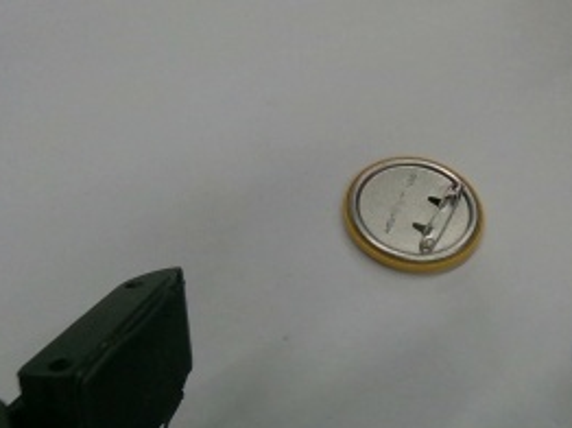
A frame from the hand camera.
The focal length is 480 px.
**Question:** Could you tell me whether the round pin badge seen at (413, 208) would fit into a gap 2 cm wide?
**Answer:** Nope.

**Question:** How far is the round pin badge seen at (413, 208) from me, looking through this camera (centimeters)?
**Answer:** 15.5

